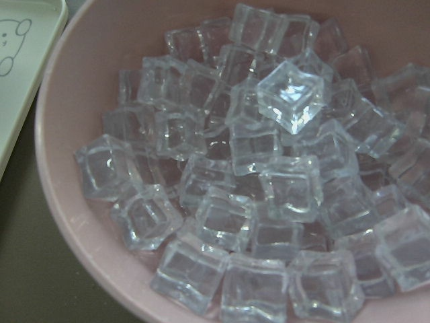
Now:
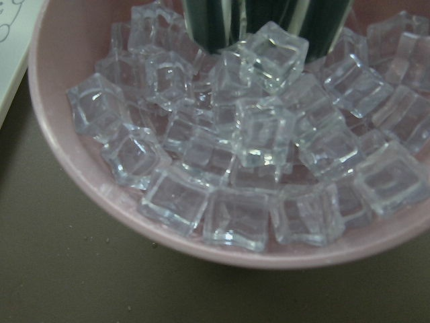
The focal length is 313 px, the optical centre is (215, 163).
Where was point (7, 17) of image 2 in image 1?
[10, 50]
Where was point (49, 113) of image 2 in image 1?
[56, 183]
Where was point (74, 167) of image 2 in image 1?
[82, 248]
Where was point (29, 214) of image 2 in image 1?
[32, 258]
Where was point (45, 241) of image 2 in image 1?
[48, 285]
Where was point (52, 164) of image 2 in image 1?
hidden
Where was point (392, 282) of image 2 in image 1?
out of view
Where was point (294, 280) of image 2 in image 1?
out of view
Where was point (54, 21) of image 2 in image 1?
[61, 81]
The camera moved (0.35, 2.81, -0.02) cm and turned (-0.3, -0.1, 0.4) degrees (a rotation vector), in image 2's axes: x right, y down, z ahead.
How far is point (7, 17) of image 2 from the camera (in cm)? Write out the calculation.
In image 1: (10, 50)
Lens distortion: small
Without the rotation = (10, 50) rotated by (0.3, 0.1, -0.4) degrees = (10, 50)
Parallax in y = 50 - 17 = 33 px
Pixels from centre = 50 - 163 = -113 px
Depth = (focal length * move down - pixels from centre * move ahead) / parallax = (313 * 2.81 - (-113) * (-0.02)) / 33 = (879.53 - 2.26) / 33 = 877.27 / 33 = 26.6 cm
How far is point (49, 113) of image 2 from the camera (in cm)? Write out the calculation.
In image 1: (56, 183)
Lens distortion: small
Without the rotation = (56, 183) rotated by (0.3, 0.1, -0.4) degrees = (57, 182)
Parallax in y = 182 - 113 = 69 px
Pixels from centre = 182 - 163 = 19 px
Depth = (focal length * move down - pixels from centre * move ahead) / parallax = (313 * 2.81 - 19 * (-0.02)) / 69 = (879.53 - (-0.38)) / 69 = 879.91 / 69 = 12.8 cm
